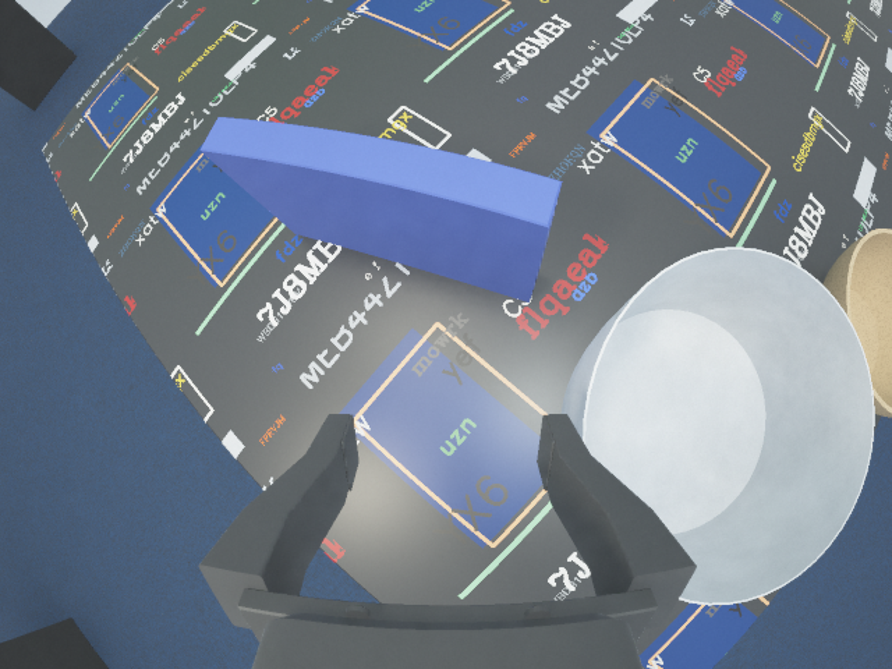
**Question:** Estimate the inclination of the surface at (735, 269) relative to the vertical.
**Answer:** 1°.

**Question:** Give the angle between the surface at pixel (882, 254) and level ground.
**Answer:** 76°.

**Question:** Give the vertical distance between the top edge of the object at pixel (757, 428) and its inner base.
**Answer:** 3.9 inches.

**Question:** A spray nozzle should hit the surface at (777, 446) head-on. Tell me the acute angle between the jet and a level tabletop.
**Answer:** 5°.

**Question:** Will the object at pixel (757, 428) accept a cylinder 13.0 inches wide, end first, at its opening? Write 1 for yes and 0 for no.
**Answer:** 0

